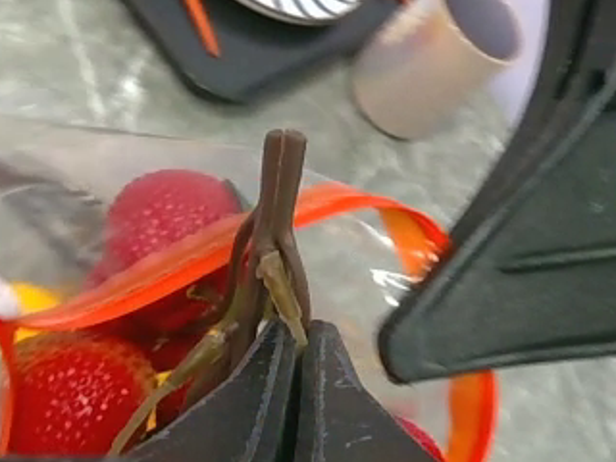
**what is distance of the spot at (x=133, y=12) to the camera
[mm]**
518 mm

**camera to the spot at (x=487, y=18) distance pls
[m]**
0.574 m

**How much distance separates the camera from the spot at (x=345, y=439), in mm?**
85 mm

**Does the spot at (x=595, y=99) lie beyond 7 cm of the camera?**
yes

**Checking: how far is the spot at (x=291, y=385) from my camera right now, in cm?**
10.8 cm

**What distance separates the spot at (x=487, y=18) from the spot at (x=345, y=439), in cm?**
54.0 cm

